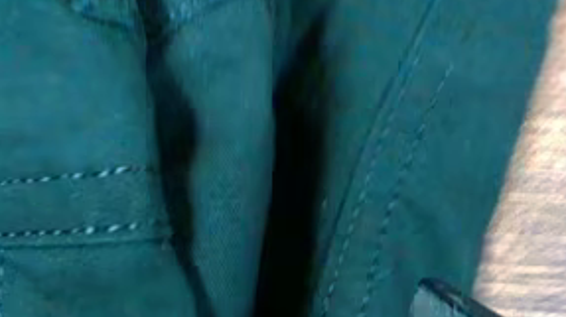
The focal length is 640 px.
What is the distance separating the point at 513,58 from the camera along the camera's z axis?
154mm

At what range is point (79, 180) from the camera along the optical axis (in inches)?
4.10

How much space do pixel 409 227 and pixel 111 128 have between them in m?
0.068

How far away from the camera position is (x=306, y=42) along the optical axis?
5.91 inches

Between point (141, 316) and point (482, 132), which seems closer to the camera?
point (141, 316)

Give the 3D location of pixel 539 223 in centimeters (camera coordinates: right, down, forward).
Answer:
(5.4, 1.3, 15.4)

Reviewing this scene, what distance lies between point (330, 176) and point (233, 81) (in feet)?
0.116

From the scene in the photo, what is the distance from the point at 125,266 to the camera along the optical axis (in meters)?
0.101

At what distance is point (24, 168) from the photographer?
105mm

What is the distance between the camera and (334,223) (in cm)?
13.9

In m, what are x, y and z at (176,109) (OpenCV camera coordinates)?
(-0.019, -0.009, 0.116)

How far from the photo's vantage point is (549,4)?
0.159 m

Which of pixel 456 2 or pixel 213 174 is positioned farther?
pixel 456 2

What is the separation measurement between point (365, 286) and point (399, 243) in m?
0.011

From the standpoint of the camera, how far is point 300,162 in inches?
5.69

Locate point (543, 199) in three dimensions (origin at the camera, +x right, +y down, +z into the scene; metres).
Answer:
(0.055, 0.008, 0.155)

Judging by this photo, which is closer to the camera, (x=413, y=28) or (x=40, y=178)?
(x=40, y=178)

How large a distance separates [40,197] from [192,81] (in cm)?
3.4

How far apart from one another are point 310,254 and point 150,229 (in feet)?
0.146

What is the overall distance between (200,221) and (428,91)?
0.062 metres

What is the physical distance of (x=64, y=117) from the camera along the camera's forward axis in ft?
0.346
